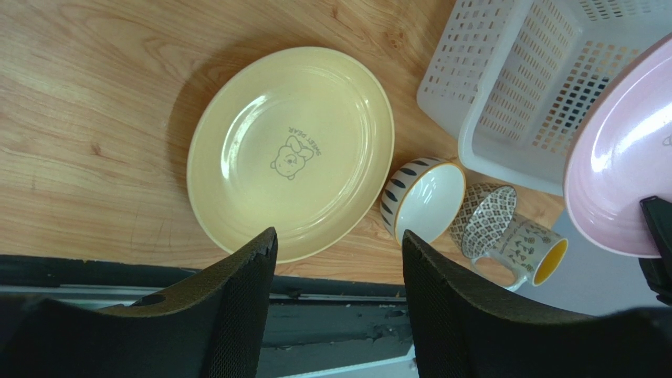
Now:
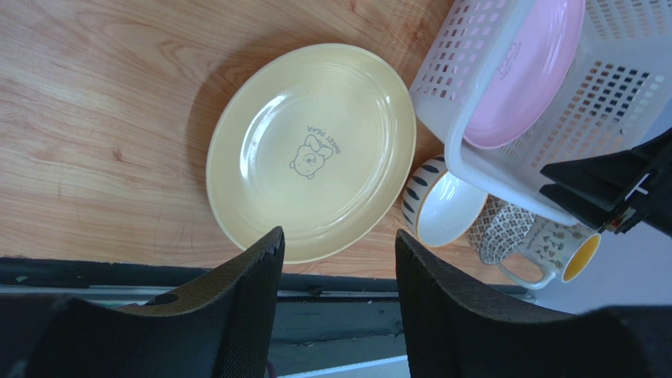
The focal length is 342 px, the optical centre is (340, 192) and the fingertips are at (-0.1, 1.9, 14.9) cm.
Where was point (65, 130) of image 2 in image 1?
[42, 122]
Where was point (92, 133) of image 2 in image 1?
[70, 126]
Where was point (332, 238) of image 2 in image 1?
[311, 239]
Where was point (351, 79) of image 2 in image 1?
[331, 82]
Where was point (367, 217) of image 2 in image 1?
[346, 219]
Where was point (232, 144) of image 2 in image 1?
[214, 142]
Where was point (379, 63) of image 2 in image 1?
[359, 68]
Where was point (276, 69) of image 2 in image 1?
[259, 69]
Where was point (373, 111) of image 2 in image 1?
[353, 114]
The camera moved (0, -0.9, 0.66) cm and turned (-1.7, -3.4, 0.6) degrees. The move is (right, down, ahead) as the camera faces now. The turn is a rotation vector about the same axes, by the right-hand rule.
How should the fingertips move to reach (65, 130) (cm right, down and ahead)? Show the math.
In image 1: (42, 122)
Lens distortion: small
With the camera's turn undone = (42, 122) rotated by (1.7, 3.4, -0.6) degrees = (74, 118)
Shift in y = 118 - 130 = -12 px
Pixels from centre = 118 - 192 = -74 px
Depth = (focal length * move down - pixels from centre * move ahead) / shift = (342 * (-0.9) - (-74) * 0.66) / (-12) = (-307.8 - (-48.84)) / (-12) = -258.96 / (-12) = 21.6 cm
Right of the camera ≈ -17.7 cm
Down from the camera ≈ -4.0 cm
Offset = (right, down, depth) - fingertips = (-17.7, -4.0, 21.6) - (-0.1, 1.9, 14.9) = (-17.6, -5.9, 6.7) cm
Would the fingertips close on that exact spot? no
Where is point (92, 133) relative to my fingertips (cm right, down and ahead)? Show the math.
In image 1: (70, 126)
Lens distortion: small
With the camera's turn undone = (70, 126) rotated by (1.7, 3.4, -0.6) degrees = (99, 121)
Shift in y = 121 - 133 = -12 px
Pixels from centre = 121 - 192 = -71 px
Depth = (focal length * move down - pixels from centre * move ahead) / shift = (342 * (-0.9) - (-71) * 0.66) / (-12) = (-307.8 - (-46.86)) / (-12) = -260.94 / (-12) = 21.7 cm
Right of the camera ≈ -15.9 cm
Down from the camera ≈ -3.8 cm
Offset = (right, down, depth) - fingertips = (-15.9, -3.8, 21.7) - (-0.1, 1.9, 14.9) = (-15.8, -5.7, 6.8) cm
Would the fingertips close on that exact spot? no
